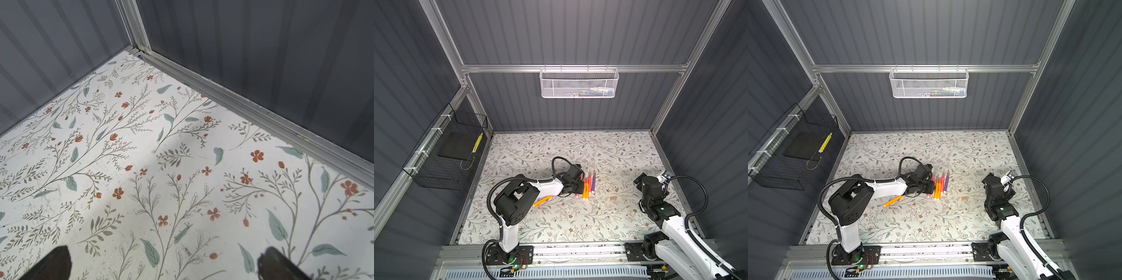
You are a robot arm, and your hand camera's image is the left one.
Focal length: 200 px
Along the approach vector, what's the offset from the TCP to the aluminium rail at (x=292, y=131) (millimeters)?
215 mm

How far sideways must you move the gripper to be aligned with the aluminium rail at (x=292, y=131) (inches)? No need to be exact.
right by 8 in

